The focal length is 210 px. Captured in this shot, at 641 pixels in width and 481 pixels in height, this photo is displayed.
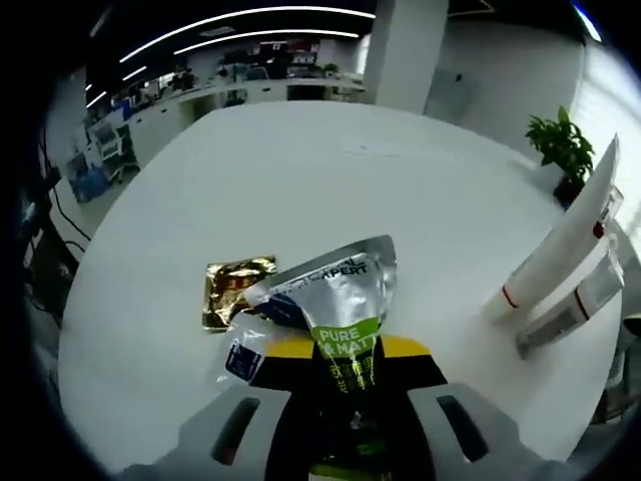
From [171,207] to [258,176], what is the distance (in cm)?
12.9

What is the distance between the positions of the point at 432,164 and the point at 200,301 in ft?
1.39

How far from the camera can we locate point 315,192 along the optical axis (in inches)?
9.79

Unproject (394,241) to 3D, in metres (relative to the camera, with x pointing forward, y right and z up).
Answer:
(0.207, 0.052, 0.006)

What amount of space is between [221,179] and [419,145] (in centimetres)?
43.1

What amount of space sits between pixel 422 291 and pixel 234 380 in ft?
0.53

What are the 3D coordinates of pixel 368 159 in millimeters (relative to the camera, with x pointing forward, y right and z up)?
(334, 44, 146)

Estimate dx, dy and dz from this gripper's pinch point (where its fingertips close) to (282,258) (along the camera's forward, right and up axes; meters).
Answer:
(0.054, -0.048, 0.041)

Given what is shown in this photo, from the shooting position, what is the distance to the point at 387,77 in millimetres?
1840

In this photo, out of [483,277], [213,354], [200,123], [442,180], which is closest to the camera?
[213,354]

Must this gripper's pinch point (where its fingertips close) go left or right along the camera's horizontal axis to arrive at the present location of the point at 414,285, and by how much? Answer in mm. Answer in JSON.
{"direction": "right", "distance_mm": 65}

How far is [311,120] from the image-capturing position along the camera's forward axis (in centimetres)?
48.4

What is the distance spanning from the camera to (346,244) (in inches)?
7.78

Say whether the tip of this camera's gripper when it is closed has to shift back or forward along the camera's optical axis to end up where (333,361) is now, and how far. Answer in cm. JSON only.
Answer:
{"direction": "back", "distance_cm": 3.1}

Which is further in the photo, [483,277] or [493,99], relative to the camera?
[493,99]

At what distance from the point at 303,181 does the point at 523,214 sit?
16.89 inches

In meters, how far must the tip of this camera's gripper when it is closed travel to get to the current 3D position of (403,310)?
0.06

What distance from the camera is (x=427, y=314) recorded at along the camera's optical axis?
155 mm

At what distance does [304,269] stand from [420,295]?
99 millimetres

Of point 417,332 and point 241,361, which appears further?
point 417,332

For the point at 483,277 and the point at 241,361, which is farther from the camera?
the point at 483,277

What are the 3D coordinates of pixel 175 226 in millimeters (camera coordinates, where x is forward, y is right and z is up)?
(185, -188, 23)

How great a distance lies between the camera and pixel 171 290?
0.451 ft

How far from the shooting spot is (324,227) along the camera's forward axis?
20.9cm

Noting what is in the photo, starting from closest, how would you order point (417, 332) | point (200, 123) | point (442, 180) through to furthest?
1. point (417, 332)
2. point (442, 180)
3. point (200, 123)

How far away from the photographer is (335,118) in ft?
1.71

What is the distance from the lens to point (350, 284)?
0.398 feet
